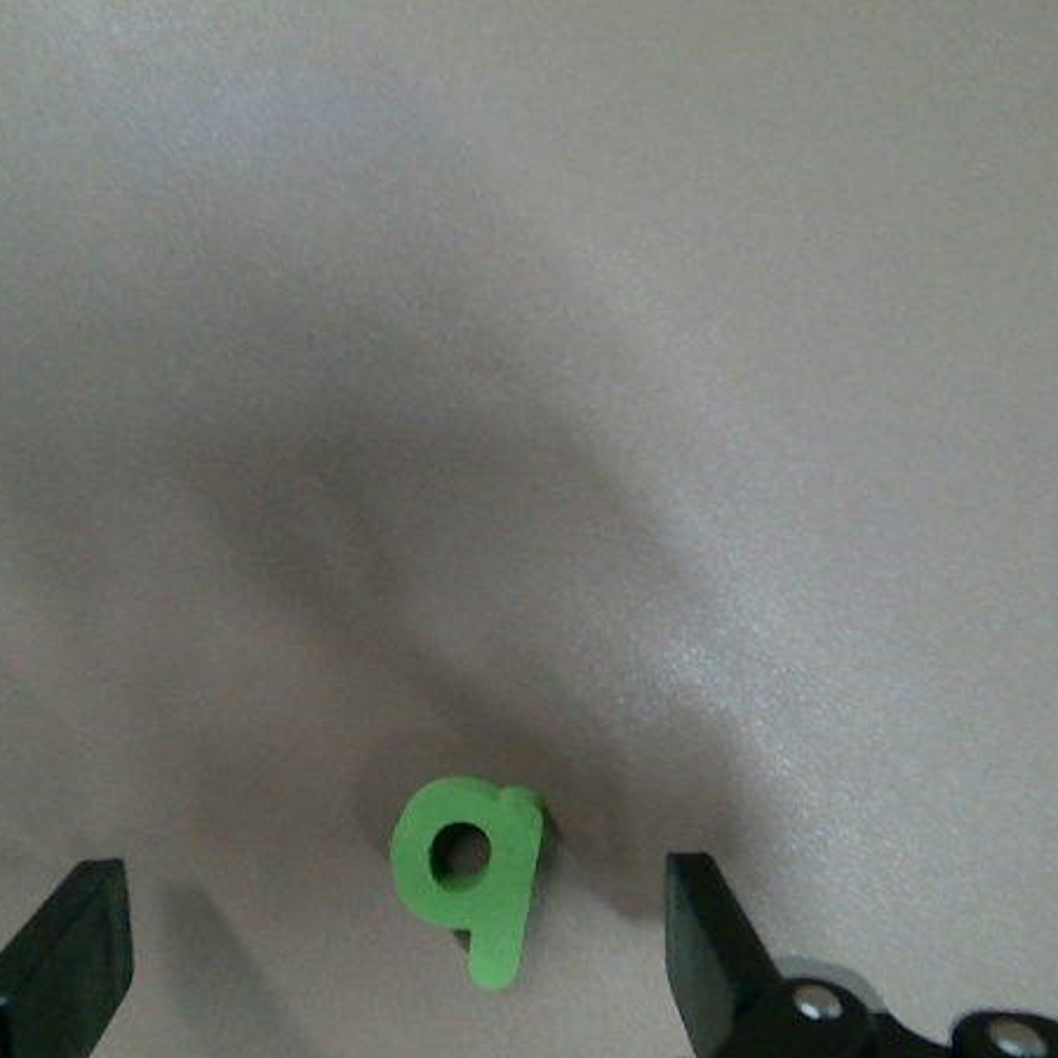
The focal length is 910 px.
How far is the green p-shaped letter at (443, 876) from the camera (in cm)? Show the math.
Actual span: about 2.3 cm
Endpoints: (394, 867), (530, 892)
Span in the image = sqrt((530 - 394)^2 + (892 - 867)^2) = 138 px
Distance = focal length * actual span / span in the image = 910 * 2.3 / 138 = 15.2 cm
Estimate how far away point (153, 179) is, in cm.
15.3
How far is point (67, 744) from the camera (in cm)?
15.7
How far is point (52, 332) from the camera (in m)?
0.154
